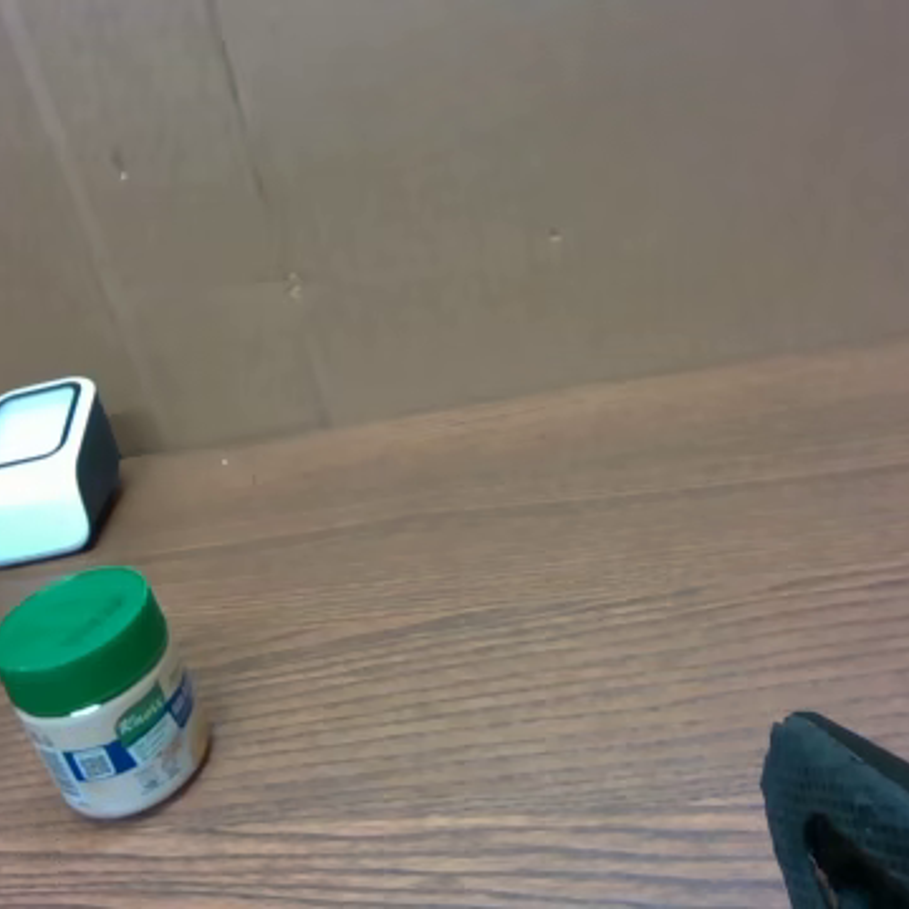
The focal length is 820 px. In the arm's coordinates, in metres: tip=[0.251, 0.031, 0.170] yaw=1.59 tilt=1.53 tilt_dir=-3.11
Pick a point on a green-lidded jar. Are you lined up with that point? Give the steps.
Green-lidded jar: pixel (89, 667)
Where the gripper would land if lowered straight down: below the image
Error right in the image: about -0.136 m
Error up in the image: about 0.164 m
Image right, in the arm's axes = (cos(yaw), sin(yaw)) = (cos(1.59), sin(1.59)) = (-0.019, 1.000)
Image up, in the arm's axes = (-sin(yaw), cos(yaw)) = (-1.000, -0.019)
Move = error right * image right + error up * image up = -0.136 * (-0.019, 1.000) + 0.164 * (-1.000, -0.019) = (-0.161, -0.139) m
Target = tip + move = (0.251, 0.031) + (-0.161, -0.139) = (0.090, -0.108) m
Length of the move = sqrt((-0.161)^2 + (-0.139)^2) = 0.213 m
Lined up (within 0.02 m)? 0.213 >= 0.02, so no
